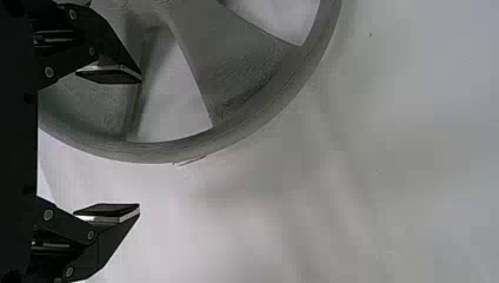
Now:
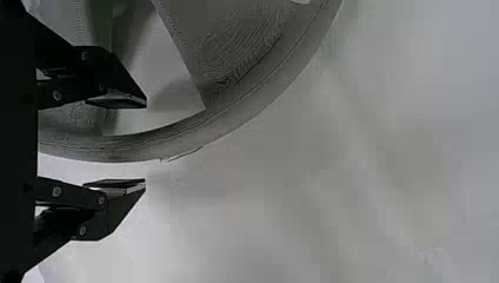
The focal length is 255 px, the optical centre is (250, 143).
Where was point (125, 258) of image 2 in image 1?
[140, 243]
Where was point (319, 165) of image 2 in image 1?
[304, 176]
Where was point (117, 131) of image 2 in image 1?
[139, 137]
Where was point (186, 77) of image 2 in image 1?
[199, 96]
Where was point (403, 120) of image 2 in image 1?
[376, 144]
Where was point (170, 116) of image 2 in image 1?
[183, 128]
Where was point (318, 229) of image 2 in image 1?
[300, 229]
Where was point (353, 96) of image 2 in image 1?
[337, 120]
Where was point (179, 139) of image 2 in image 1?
[192, 152]
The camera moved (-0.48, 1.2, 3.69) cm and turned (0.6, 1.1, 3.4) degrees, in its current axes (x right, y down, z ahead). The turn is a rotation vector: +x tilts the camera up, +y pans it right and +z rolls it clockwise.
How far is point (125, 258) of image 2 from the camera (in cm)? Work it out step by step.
Same point in image 1: (140, 243)
Lens distortion: small
With the camera's turn undone = (140, 243) rotated by (-0.6, -1.1, -3.4) degrees = (140, 254)
Disparity in x = 140 − 125 = 15 px
Pixels from centre = 140 − 250 = -110 px
Depth = (focal length × move right − pixels from centre × move ahead) / disparity = (255 × (-0.48) − (-110) × 3.69) / 15 = (-122.4 − (-405.9)) / 15 = 283.5 / 15 = 18.9 cm
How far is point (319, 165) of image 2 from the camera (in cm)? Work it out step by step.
Same point in image 1: (304, 176)
Lens distortion: small
With the camera's turn undone = (304, 176) rotated by (-0.6, -1.1, -3.4) degrees = (301, 175)
Disparity in x = 301 − 319 = -18 px
Pixels from centre = 301 − 250 = 51 px
Depth = (focal length × move right − pixels from centre × move ahead) / disparity = (255 × (-0.48) − 51 × 3.69) / (-18) = (-122.4 − 188.19) / (-18) = -310.59 / (-18) = 17.3 cm
